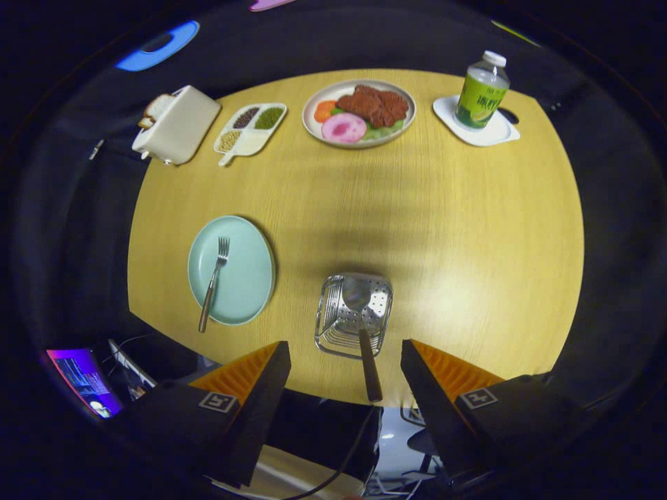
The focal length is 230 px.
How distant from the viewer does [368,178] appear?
1.078 ft

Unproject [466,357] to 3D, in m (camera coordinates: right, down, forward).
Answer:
(0.198, 0.183, 0.262)

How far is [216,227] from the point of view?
38.0 centimetres

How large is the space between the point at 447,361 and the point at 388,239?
0.231 meters

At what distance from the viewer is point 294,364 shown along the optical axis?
0.339 meters

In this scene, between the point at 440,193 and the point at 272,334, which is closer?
the point at 440,193

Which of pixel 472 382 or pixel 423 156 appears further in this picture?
pixel 423 156

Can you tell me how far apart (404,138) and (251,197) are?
0.937 ft

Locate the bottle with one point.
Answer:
[481, 91]

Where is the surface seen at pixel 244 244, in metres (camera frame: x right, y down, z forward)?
(-0.154, -0.013, 0.372)

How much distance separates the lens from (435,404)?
72 mm

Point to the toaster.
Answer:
(176, 124)

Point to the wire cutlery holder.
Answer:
(353, 314)

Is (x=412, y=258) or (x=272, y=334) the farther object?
(x=272, y=334)

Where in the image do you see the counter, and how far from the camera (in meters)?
(452, 230), 0.289 meters

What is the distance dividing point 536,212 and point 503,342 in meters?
0.242

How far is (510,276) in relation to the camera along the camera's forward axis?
0.256 m

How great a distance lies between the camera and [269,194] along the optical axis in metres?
0.371

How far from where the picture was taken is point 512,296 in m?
0.251

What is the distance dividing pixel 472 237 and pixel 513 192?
121mm

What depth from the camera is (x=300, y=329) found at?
1.116 feet
